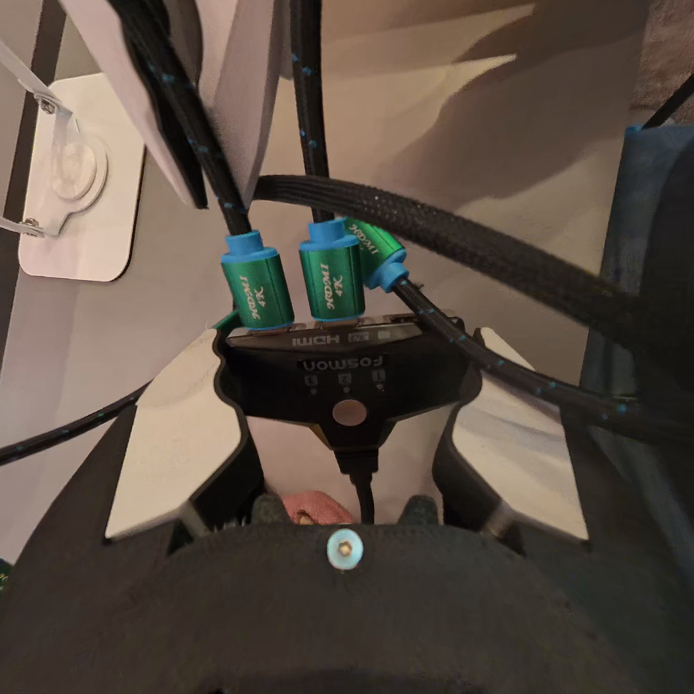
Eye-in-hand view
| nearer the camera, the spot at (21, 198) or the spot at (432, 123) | The spot at (432, 123). |
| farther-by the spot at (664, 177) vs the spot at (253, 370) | 10.2 cm. |
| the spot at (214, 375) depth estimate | 9.3 cm. |
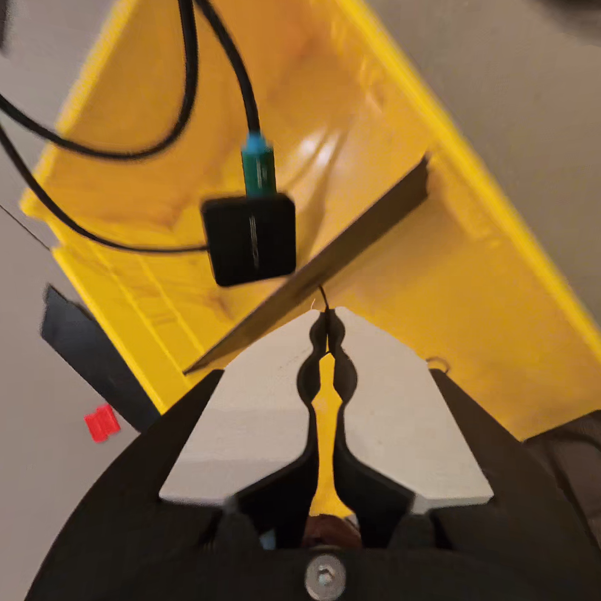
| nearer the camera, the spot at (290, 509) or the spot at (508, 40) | The spot at (290, 509). |
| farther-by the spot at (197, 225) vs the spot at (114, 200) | 4.3 cm. |
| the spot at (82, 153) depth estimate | 21.6 cm. |
